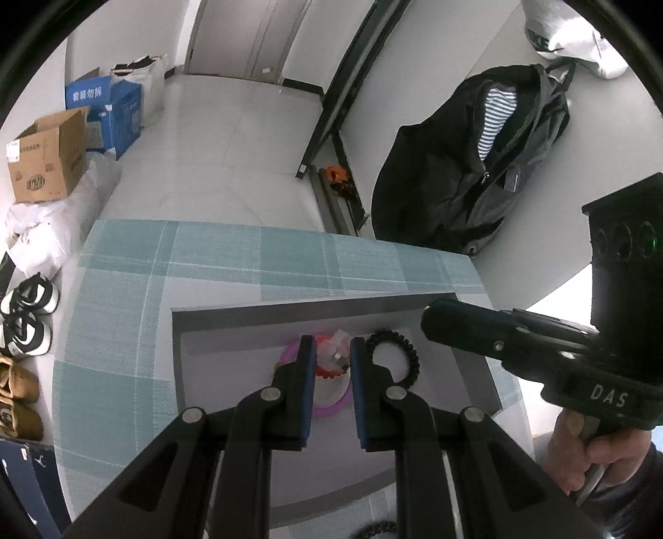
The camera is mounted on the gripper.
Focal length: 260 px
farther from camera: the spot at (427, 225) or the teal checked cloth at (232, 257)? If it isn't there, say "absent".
spot at (427, 225)
